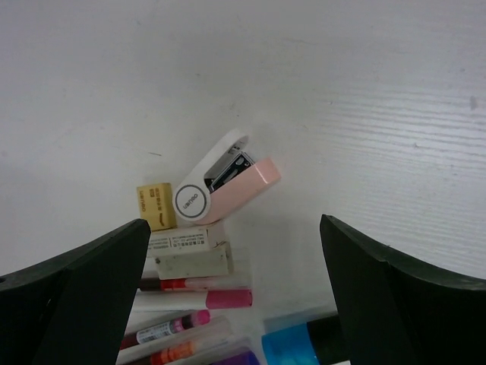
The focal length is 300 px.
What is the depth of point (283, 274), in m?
0.199
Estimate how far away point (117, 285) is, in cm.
11.2
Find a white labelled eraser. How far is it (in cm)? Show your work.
Position in the image: (215, 262)
Edges: (158, 273), (232, 256)
Span in pixels = √((232 − 158)² + (273 − 256)²) = 76 px
Actual span ≈ 5.5 cm
Depth = focal length × actual span / span in pixels = 300 × 5.5 / 76 = 21.7 cm
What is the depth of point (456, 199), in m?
0.172
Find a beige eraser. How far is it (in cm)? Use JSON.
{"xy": [156, 207], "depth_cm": 20.9}
